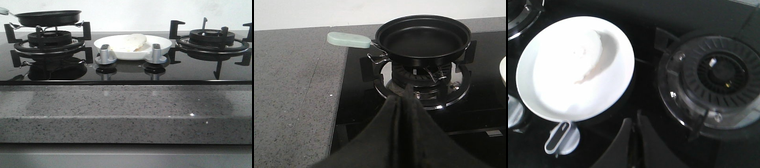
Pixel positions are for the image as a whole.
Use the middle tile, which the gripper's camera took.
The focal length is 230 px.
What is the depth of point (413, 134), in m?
0.084
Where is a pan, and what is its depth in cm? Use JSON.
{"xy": [423, 42], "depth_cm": 43.5}
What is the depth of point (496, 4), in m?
0.677
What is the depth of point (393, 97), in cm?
11.8
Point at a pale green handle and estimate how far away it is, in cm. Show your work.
Pixel: (348, 40)
Opposite edges: (327, 37), (371, 43)
Span in the image = √((371 − 327)² + (43 − 37)²) = 44 px
Physical span ≈ 6.4 cm
Distance from the camera = focal length × physical span / span in the image = 230 × 6.4 / 44 = 33.5 cm
